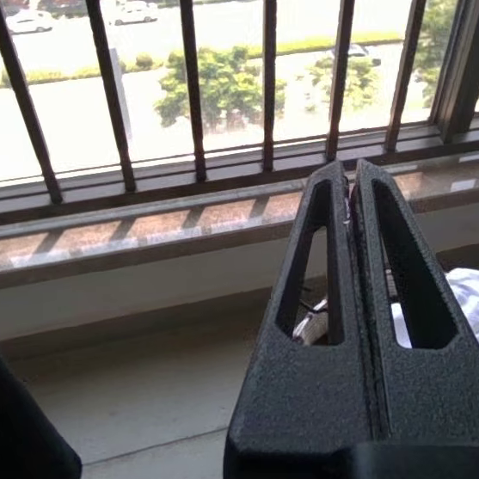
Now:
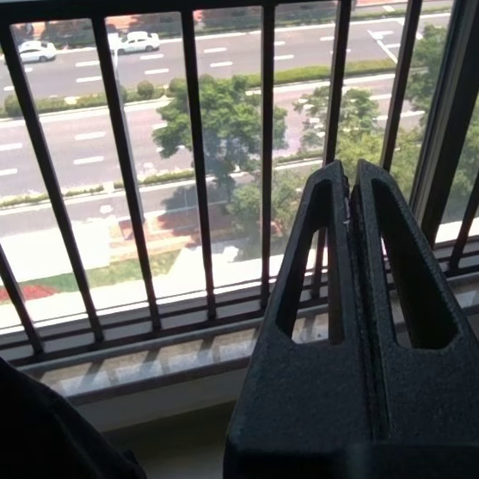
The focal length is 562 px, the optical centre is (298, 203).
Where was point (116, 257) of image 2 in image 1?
hidden
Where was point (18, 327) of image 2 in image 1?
hidden
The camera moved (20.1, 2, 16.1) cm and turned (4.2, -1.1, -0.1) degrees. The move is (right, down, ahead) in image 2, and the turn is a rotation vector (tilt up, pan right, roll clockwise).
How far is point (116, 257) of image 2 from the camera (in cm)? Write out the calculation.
Same point in image 1: hidden, so can't triangulate
Depth ≈ 114.7 cm
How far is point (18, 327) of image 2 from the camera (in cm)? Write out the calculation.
Same point in image 1: hidden, so can't triangulate
Depth ≈ 118.5 cm
